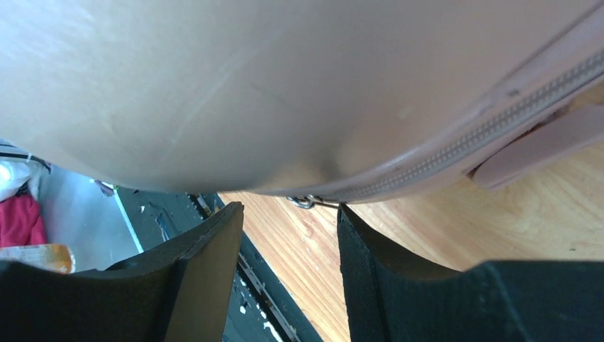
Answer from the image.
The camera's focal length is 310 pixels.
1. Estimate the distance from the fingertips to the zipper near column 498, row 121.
About 94 mm straight-line.
